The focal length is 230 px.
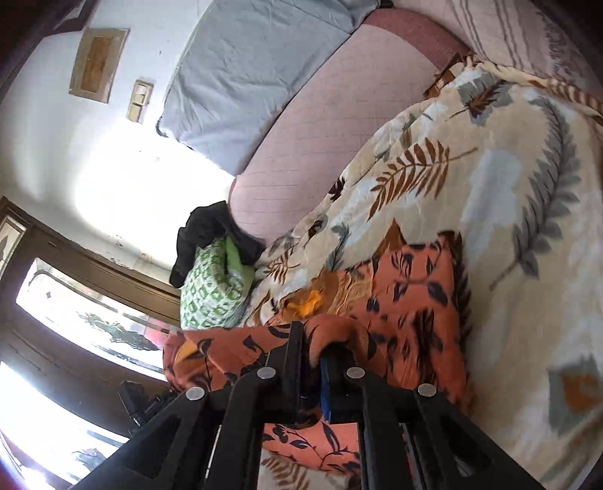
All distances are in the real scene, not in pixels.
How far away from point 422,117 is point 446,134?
0.238 ft

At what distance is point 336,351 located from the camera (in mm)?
95

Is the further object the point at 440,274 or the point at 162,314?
the point at 162,314

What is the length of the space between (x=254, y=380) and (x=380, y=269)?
0.257 metres

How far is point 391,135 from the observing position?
1.168 feet

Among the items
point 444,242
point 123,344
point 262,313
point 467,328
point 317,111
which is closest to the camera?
point 467,328

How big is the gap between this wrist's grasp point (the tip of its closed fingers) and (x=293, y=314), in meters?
0.320

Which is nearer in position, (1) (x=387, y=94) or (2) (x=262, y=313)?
(1) (x=387, y=94)

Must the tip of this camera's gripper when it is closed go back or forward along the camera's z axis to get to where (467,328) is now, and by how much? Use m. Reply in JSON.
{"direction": "forward", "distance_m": 0.048}

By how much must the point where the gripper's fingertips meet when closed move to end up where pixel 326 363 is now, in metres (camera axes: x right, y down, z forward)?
(0.007, 0.002, -0.043)

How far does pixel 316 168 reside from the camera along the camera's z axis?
466 mm

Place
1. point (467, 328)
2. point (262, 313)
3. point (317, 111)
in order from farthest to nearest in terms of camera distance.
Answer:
point (262, 313)
point (317, 111)
point (467, 328)

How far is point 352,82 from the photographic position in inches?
13.28

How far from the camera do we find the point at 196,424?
0.050m

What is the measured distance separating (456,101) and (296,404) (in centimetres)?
42.9

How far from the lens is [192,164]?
71.4cm

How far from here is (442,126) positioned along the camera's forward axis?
26.6cm

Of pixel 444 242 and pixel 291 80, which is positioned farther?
pixel 291 80

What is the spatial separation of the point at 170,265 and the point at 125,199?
1.827 feet

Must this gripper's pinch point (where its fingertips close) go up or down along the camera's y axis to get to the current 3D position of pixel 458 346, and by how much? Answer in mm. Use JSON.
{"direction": "down", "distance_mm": 36}

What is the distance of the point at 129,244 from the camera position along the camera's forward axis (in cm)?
114.4

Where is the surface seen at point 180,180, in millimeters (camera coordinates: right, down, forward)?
(-497, -336, 779)

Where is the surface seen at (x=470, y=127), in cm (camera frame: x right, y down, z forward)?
(22.8, -19.1, 21.9)

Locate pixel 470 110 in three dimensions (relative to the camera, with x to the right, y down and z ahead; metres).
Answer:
(0.244, -0.231, 0.221)

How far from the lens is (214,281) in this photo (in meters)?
0.638

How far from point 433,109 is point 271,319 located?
0.539m

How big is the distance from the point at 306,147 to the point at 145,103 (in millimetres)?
648
